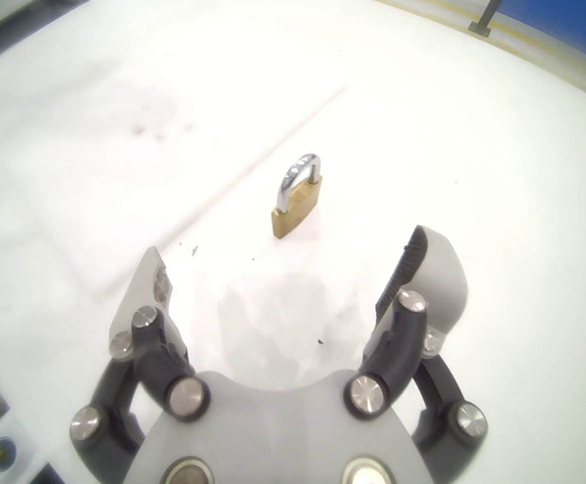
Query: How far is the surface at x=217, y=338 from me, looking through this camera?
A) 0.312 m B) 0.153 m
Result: B
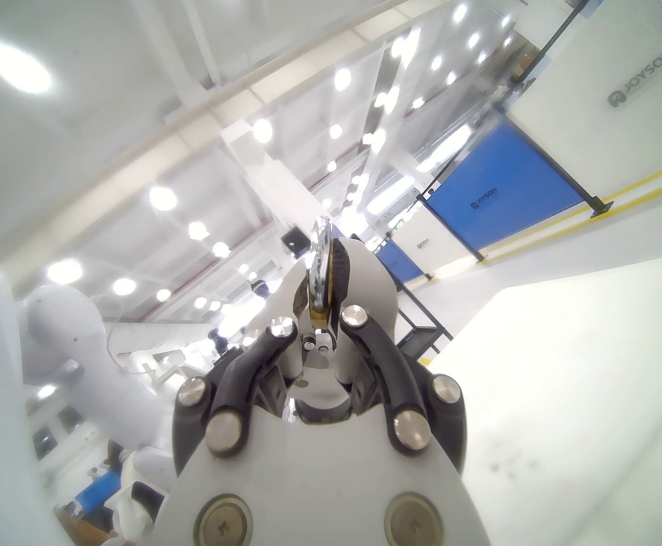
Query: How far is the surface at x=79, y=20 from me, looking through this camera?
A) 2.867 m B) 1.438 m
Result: B
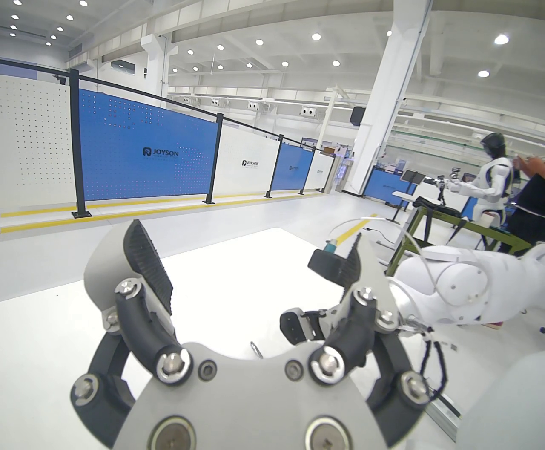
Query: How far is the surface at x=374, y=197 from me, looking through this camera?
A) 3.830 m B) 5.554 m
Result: B
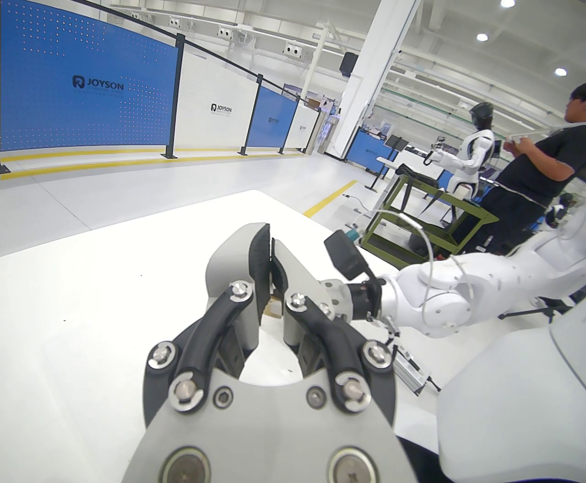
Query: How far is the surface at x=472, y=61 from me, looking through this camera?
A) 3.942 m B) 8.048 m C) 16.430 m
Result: A
